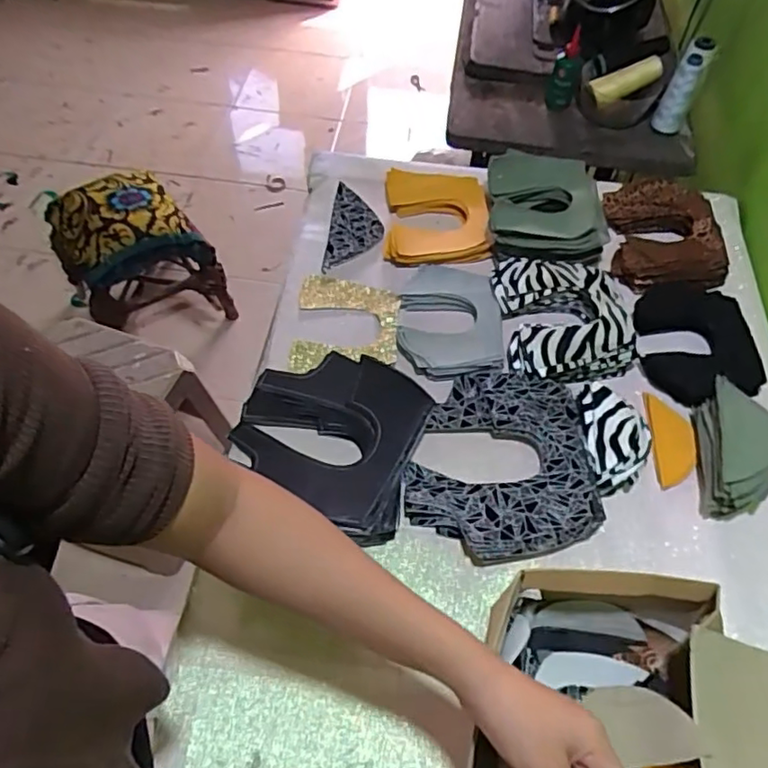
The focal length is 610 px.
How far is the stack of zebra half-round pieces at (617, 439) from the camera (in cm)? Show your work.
Edge pixels: (597, 382), (625, 489)
Real size ≈ 11.6 cm
Size in pixels = sqrt((625 - 597)^2 + (489 - 382)^2) = 111 px
Depth = focal length * real size / size in pixels = 610 * 11.6 / 111 = 63.7 cm
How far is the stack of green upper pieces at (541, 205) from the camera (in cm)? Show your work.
Edge pixels: (488, 205), (601, 205)
Real size ≈ 14.9 cm
Size in pixels = 601 - 488 = 113 px
Depth = focal length * real size / size in pixels = 610 * 14.9 / 113 = 80.4 cm
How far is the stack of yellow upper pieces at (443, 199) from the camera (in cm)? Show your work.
Edge pixels: (385, 238), (491, 238)
Real size ≈ 14.4 cm
Size in pixels = 491 - 385 = 106 px
Depth = focal length * real size / size in pixels = 610 * 14.4 / 106 = 82.9 cm
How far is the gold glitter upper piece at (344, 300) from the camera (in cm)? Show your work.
Edge pixels: (290, 349), (397, 348)
Real size ≈ 12.9 cm
Size in pixels = sqrt((397 - 290)^2 + (349 - 348)^2) = 107 px
Depth = focal length * real size / size in pixels = 610 * 12.9 / 107 = 73.5 cm
